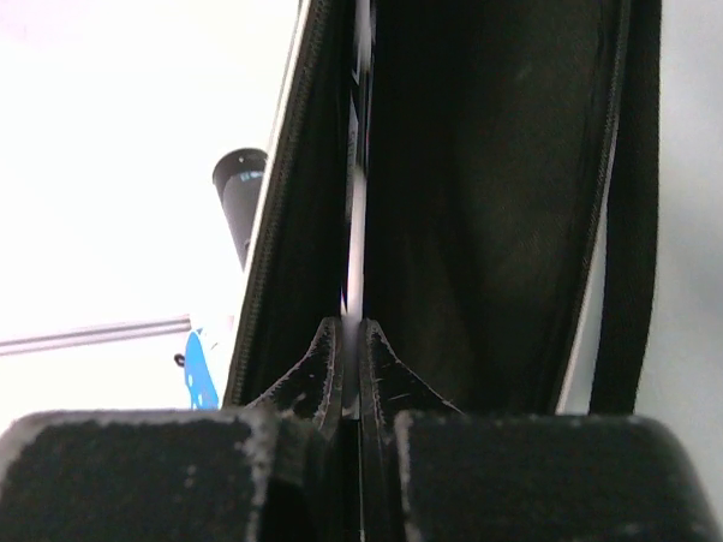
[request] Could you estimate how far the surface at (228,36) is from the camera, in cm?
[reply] That's 53.1 cm.
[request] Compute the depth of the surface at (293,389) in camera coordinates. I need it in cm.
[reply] Its depth is about 8.8 cm.
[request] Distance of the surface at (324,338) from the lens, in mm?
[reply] Depth: 122 mm.
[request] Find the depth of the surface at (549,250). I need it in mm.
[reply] The surface at (549,250) sits about 195 mm away.
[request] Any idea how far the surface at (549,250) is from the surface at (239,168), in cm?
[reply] Roughly 36.2 cm.
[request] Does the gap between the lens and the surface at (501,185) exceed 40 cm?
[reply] No
